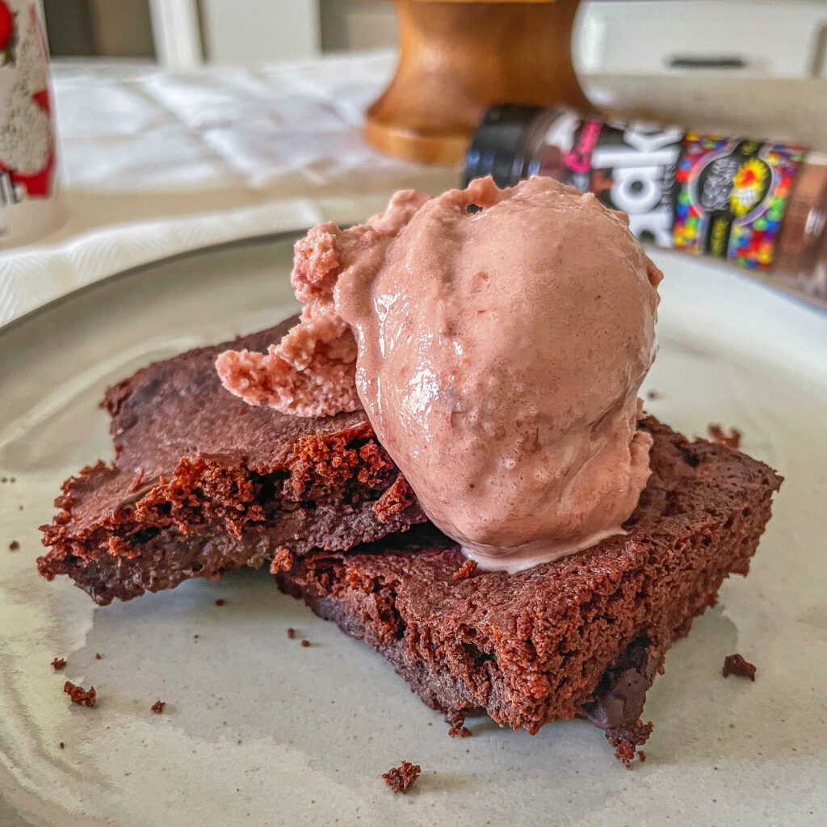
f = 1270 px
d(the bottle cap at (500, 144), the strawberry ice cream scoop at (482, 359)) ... 18.1 centimeters
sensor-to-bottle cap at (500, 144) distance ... 40.9 centimeters
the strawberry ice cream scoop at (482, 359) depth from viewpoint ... 24.5 centimeters
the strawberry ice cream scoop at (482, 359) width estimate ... 6.7 centimeters
